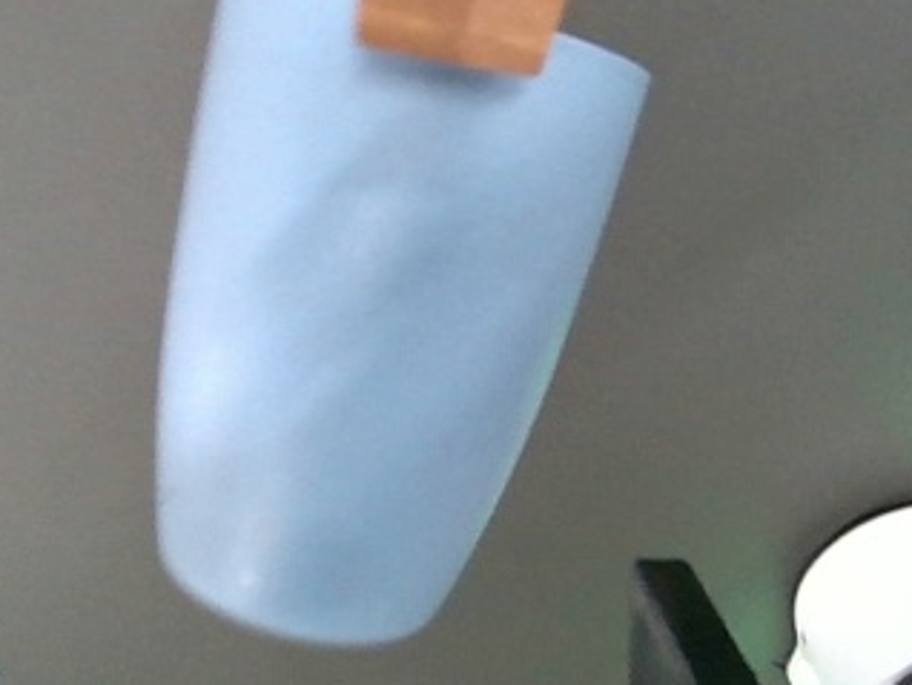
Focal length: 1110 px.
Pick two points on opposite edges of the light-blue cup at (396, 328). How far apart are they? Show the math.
Physical size ~ 6.9 cm
Opposite edges: (172, 271), (553, 369)
Size in the image = sqrt((553 - 172)**2 + (369 - 271)**2) = 393 px
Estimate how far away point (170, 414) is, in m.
0.190
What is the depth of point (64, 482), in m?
0.621
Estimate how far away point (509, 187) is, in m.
0.169
